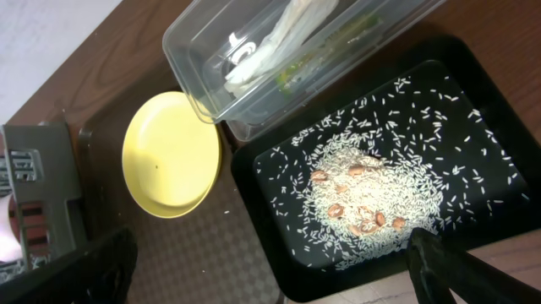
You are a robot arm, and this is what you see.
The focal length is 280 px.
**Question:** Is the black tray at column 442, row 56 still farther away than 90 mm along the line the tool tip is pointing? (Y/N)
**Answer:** Y

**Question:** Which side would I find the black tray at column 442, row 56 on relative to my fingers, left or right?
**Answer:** right

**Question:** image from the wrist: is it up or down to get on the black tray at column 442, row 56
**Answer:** up

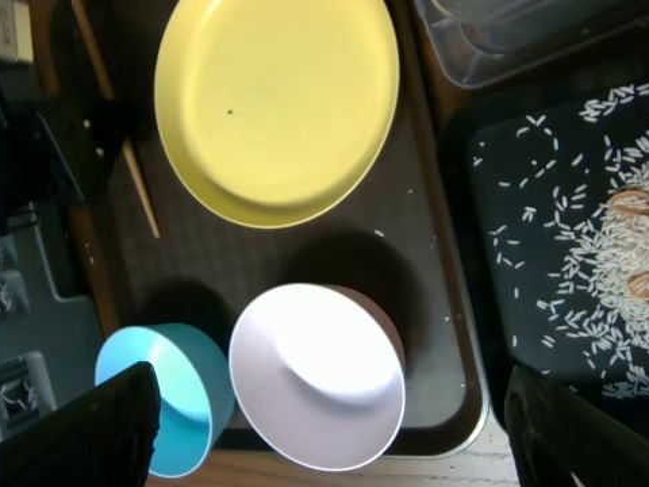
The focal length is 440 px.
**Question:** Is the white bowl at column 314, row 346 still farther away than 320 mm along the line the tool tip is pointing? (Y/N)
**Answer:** N

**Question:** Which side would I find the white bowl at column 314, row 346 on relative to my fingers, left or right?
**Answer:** left

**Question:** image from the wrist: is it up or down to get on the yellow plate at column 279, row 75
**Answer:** up

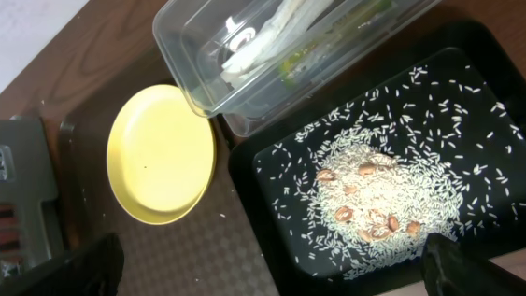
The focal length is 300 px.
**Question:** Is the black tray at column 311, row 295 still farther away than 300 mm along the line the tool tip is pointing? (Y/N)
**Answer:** N

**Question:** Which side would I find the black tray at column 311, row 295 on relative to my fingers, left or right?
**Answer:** right

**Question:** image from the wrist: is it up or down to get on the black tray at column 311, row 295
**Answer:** down

